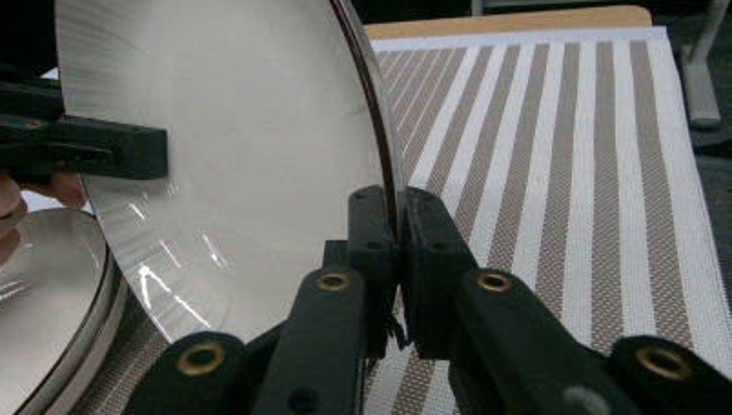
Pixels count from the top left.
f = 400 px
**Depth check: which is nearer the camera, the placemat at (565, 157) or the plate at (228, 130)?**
The plate.

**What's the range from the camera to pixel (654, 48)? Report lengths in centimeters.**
29.4 centimeters.

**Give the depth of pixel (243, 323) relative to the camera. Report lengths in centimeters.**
17.2 centimeters.

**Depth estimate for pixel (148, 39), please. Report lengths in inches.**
6.4 inches.

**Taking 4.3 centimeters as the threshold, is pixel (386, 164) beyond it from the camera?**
Yes.

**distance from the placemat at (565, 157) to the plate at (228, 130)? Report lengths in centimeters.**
18.6 centimeters.

